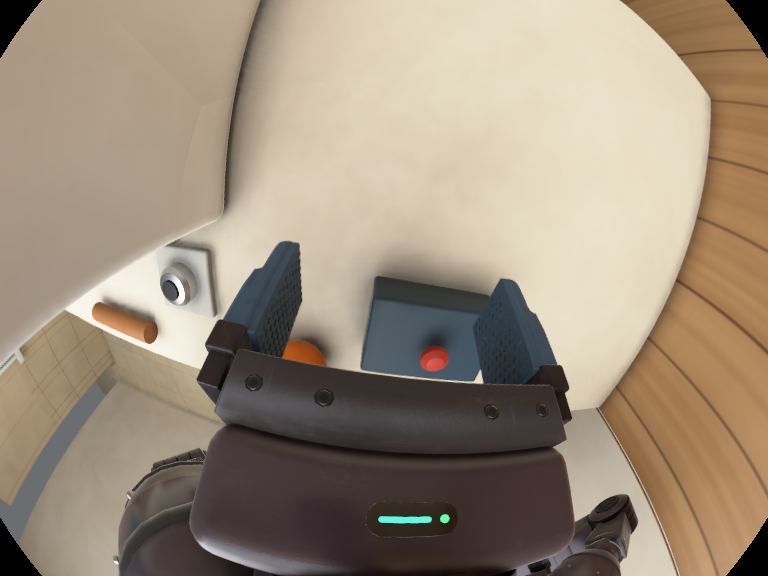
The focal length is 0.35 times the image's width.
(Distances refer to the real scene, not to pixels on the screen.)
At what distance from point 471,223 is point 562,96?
0.588ft

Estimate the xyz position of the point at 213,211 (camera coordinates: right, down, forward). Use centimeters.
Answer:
(-16.3, -7.3, 21.4)

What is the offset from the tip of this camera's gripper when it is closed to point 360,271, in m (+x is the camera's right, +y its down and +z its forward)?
(-0.030, -0.018, 0.144)

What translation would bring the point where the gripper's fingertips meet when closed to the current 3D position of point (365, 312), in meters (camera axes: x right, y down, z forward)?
(-0.027, 0.026, 0.165)

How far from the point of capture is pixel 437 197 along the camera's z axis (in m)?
0.241

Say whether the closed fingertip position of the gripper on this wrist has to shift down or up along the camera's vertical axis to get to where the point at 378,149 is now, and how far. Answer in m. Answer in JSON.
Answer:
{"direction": "up", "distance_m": 0.126}

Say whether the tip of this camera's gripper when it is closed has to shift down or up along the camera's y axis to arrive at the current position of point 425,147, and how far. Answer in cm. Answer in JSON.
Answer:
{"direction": "up", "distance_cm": 12.9}

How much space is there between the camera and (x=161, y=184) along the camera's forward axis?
134mm

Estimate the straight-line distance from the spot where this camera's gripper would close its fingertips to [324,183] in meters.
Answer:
0.156

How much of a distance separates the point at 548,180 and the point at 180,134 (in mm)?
333

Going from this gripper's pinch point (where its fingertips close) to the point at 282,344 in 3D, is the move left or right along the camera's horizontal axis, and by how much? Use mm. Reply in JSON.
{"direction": "left", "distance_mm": 51}

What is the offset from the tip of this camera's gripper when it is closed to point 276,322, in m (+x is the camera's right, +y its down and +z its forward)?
(-0.047, 0.012, -0.035)

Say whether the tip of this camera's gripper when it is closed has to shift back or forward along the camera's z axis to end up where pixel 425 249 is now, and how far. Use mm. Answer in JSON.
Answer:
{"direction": "forward", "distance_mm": 133}

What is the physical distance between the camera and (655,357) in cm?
29.7

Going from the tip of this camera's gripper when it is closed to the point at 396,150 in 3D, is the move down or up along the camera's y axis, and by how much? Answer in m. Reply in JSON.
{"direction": "up", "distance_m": 0.125}

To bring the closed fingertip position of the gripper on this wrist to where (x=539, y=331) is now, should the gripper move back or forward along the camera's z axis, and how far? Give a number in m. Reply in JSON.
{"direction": "back", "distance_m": 0.034}

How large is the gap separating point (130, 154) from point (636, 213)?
503 millimetres

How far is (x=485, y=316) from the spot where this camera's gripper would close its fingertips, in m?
0.048

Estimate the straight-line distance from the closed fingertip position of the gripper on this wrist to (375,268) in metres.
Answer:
0.145

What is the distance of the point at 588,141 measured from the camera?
8.02 inches
